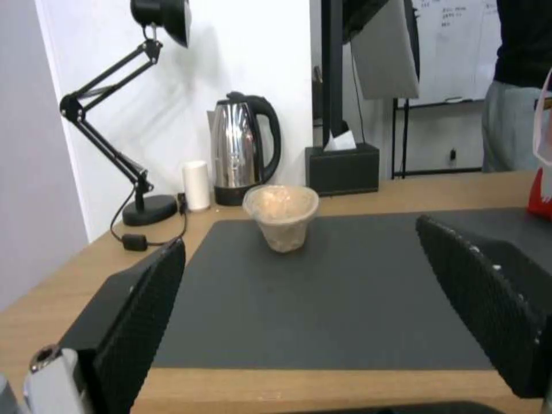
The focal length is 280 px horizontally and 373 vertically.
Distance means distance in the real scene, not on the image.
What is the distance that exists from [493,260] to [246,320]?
0.308 meters

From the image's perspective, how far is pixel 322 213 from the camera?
0.672 metres

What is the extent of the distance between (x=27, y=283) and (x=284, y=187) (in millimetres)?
793

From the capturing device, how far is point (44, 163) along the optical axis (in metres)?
0.854

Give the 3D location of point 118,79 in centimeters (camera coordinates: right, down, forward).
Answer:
(-49.5, -30.8, 86.7)

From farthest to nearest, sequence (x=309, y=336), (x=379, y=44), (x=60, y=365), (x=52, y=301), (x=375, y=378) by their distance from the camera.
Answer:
(x=379, y=44) → (x=52, y=301) → (x=309, y=336) → (x=375, y=378) → (x=60, y=365)

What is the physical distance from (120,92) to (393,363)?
37.17 inches

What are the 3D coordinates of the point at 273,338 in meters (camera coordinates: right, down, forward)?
(-0.003, 0.112, 0.328)

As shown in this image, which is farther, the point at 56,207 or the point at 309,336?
the point at 56,207

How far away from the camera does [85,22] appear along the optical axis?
2.733ft

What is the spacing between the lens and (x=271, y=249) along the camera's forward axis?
53.2 centimetres

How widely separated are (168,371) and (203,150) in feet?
2.251

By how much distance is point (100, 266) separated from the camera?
20.97 inches

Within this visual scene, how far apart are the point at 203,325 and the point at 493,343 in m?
0.328

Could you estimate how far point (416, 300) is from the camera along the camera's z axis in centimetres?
36.0

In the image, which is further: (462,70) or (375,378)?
(462,70)

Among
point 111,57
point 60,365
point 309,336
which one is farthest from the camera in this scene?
point 111,57

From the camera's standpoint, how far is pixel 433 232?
4.37 inches

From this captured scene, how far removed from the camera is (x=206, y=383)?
0.281 m

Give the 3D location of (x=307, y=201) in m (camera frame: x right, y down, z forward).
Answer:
(0.064, -0.014, 0.576)

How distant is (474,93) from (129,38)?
285.8 cm

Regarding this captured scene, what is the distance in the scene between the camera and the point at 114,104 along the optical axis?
0.892 m

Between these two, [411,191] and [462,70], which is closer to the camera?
[411,191]
